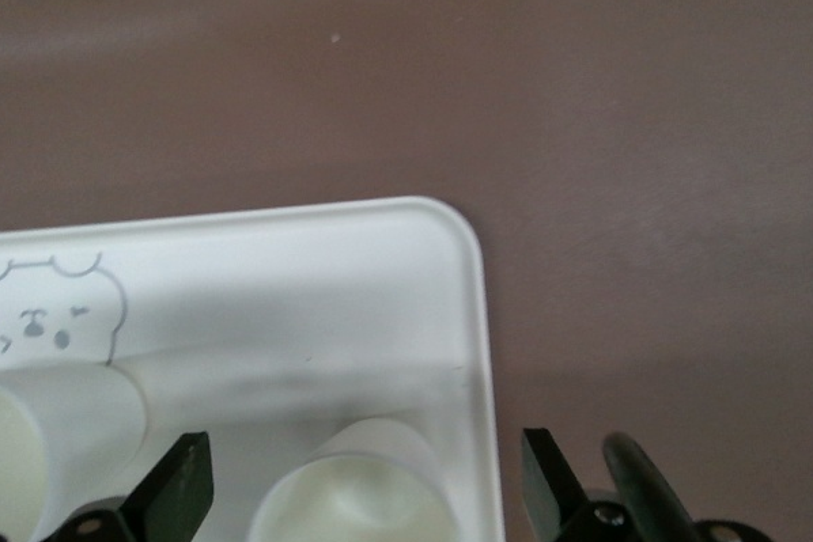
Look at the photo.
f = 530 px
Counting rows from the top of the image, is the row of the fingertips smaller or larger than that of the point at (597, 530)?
Smaller.

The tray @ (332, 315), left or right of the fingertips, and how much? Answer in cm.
Left 2.2 cm.

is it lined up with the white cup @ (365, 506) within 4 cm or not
No.

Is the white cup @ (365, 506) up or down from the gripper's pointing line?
Down.

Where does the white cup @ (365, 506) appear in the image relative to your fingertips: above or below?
Below.

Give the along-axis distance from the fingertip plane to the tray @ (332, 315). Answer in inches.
4.1 in.

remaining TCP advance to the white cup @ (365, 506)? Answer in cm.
8.5 cm.

